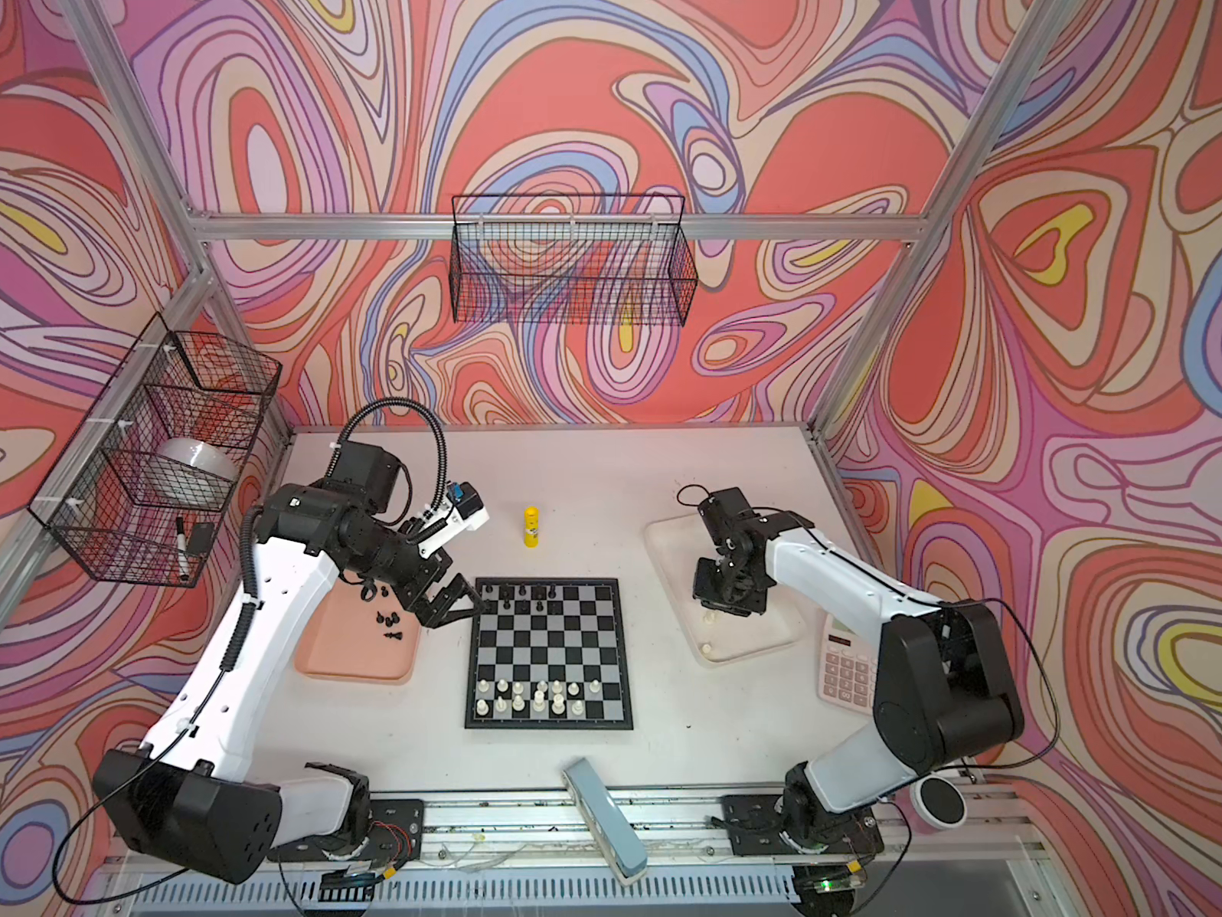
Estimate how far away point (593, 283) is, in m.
1.034
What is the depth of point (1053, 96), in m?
0.725
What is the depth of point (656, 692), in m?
0.876
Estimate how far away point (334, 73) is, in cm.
78.5
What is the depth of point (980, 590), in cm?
83.2
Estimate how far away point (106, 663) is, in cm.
74.5
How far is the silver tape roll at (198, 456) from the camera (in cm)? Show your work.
Opposite edges: (159, 443), (238, 468)
Physical size ≈ 11.5 cm
Size in pixels = √((238 − 159)² + (468 − 443)²) = 83 px
Focal length ≈ 560 px
Depth = focal length × physical size ÷ size in pixels = 560 × 11.5 ÷ 83 = 77.6 cm
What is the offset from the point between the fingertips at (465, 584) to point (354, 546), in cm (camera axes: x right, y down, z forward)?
-8.1, -7.1, -19.3
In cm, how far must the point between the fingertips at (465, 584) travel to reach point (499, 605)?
24.4
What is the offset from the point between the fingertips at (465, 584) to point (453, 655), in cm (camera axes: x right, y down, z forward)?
-4.1, 15.2, 20.3
